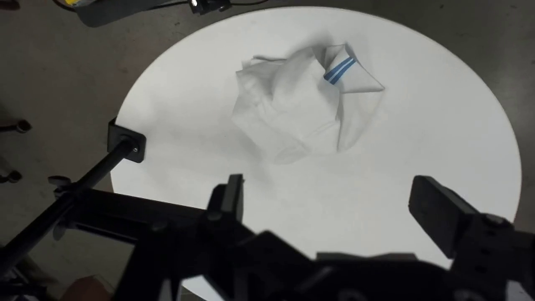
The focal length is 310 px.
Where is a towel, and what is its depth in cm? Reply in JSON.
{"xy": [307, 101], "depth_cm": 48.3}
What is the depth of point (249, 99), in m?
0.540
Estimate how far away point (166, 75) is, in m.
0.604
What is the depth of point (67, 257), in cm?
229.8
